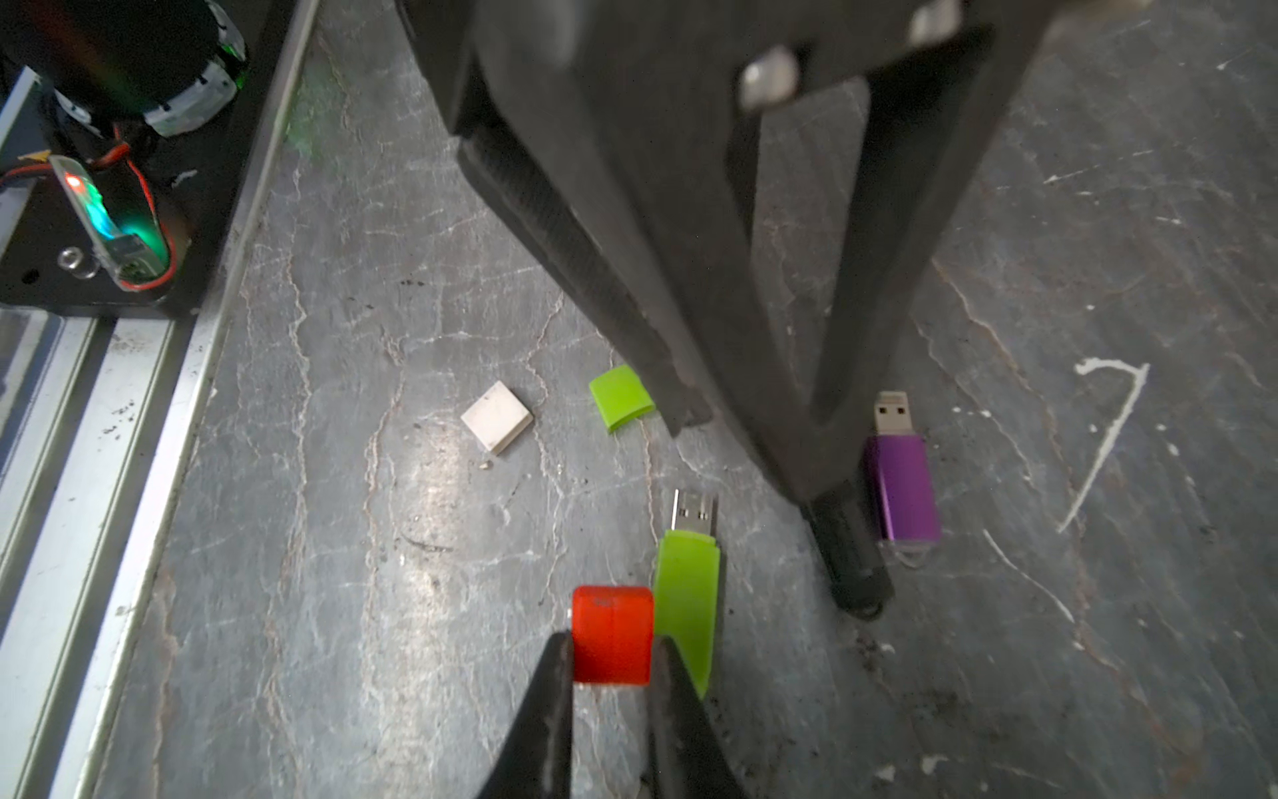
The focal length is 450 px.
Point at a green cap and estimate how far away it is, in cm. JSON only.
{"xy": [624, 397], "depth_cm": 15.0}
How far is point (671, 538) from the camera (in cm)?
13.6
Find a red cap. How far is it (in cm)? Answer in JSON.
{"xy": [614, 637], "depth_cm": 9.1}
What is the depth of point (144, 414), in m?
0.158
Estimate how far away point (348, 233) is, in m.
0.177
